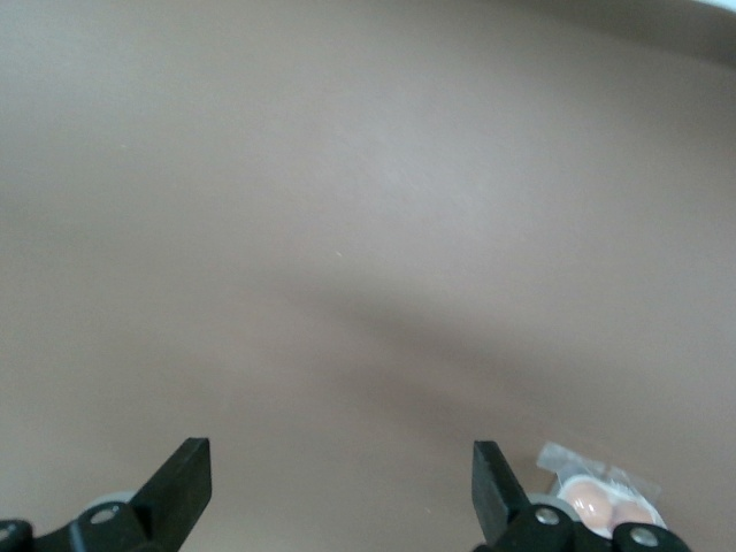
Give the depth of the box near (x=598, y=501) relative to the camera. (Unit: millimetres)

about 442 mm

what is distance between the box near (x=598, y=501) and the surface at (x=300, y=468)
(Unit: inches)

about 12.6 in

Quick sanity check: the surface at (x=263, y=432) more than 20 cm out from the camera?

yes

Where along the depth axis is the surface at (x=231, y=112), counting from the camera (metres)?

about 0.479 m

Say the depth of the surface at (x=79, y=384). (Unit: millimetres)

about 545 mm

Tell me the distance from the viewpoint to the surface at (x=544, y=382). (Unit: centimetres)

about 47.4 cm

